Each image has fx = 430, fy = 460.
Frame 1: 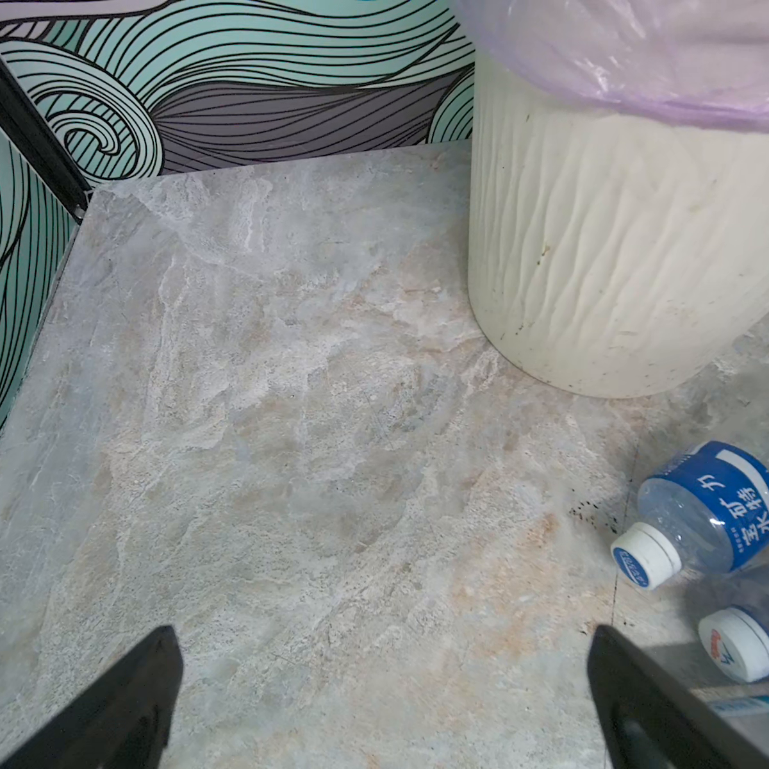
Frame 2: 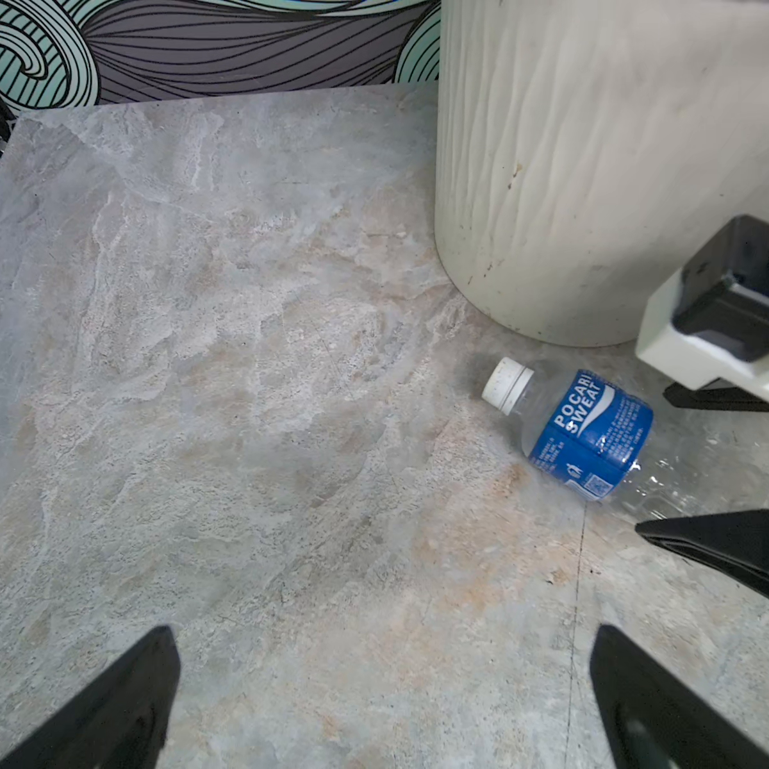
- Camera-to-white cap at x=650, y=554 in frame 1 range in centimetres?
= 24.7
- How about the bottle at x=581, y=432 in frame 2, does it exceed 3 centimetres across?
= Yep.
